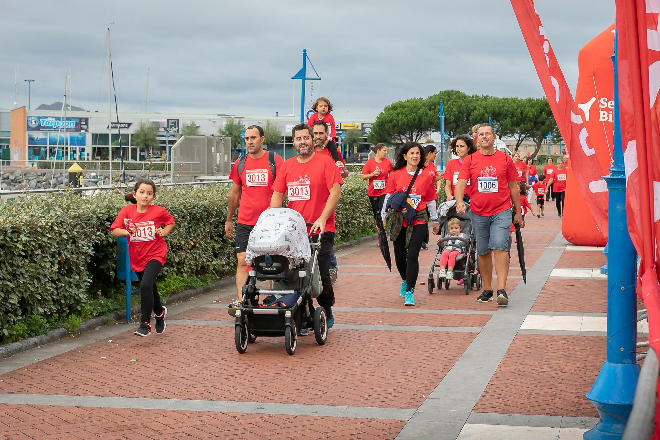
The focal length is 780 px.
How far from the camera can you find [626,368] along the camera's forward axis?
4.17 meters

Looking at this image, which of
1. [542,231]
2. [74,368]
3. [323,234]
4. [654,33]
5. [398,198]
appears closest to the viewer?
[654,33]

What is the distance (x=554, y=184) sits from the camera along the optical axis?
2453 centimetres

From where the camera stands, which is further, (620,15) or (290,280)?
(290,280)

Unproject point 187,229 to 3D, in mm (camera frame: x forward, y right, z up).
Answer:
(10692, -1961, -126)

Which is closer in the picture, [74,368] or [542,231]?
[74,368]

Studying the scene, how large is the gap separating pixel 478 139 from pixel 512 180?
65 centimetres

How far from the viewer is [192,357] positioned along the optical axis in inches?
274

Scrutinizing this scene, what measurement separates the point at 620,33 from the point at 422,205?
5.85 meters

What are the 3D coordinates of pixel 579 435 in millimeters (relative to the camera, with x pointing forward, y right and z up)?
(4692, 1506, -1301)

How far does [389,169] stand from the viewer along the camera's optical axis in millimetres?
14400

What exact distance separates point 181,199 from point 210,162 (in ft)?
29.2

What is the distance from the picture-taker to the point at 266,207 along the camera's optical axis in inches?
329

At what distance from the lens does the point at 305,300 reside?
726 centimetres

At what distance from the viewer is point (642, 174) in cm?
360

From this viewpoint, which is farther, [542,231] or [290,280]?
[542,231]

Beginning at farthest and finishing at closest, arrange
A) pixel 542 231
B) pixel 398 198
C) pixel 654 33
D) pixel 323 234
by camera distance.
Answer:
pixel 542 231, pixel 398 198, pixel 323 234, pixel 654 33

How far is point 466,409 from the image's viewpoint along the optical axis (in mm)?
5308

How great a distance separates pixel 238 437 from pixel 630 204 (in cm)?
265

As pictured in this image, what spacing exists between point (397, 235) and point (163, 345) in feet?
11.1

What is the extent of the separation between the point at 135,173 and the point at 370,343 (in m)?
39.7

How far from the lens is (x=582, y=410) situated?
17.1 feet

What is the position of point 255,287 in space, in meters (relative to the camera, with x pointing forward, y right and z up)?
(7.18, -0.69, -0.62)
